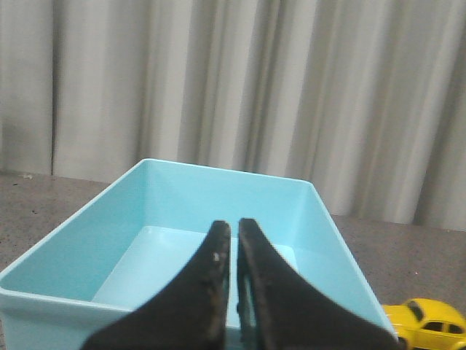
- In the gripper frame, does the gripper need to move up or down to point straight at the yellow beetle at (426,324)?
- In gripper coordinates, pointing straight at the yellow beetle at (426,324) requires the gripper to move down.
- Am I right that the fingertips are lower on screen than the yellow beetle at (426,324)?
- No.
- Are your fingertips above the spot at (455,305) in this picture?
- Yes.
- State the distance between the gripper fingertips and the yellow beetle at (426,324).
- The fingertips are 305 mm from the yellow beetle at (426,324).
